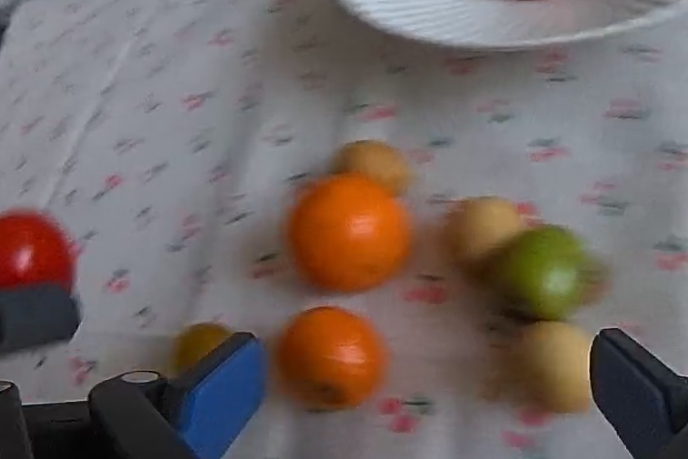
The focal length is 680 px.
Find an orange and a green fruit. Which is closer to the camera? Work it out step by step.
Orange: at (350, 230), depth ≈ 22.6 cm
Green fruit: at (537, 279), depth ≈ 20.2 cm
Depths: 20.2 < 22.6
Answer: green fruit
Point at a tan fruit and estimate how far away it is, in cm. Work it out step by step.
Position in the image: (375, 160)
Endpoints: (340, 150), (413, 178)
Size in the image = √((413 − 340)² + (178 − 150)²) = 78 px
Physical size ≈ 3.0 cm
Depth = focal length × physical size / size in the image = 680 × 3.0 / 78 = 26.2 cm
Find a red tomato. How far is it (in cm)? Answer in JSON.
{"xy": [22, 246], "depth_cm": 17.9}
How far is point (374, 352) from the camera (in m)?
0.21
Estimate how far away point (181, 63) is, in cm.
38.2
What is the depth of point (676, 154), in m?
0.24
